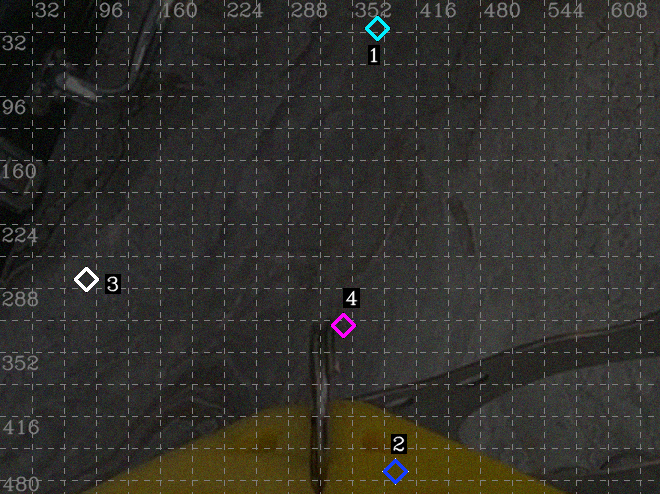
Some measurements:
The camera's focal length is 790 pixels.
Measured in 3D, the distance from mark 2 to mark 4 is 20.9 centimetres.
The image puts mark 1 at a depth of 32.9 centimetres.
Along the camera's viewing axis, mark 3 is 34.4 centimetres out.
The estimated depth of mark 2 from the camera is 7.6 centimetres.
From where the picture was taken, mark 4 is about 28.5 centimetres away.
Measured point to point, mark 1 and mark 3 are 16.8 centimetres apart.
